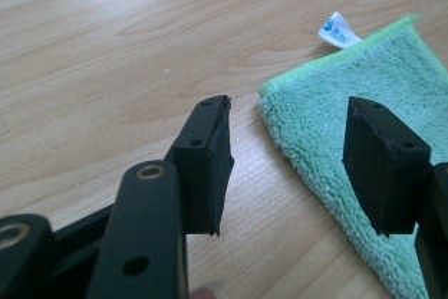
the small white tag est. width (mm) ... 22
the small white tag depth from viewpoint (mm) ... 196
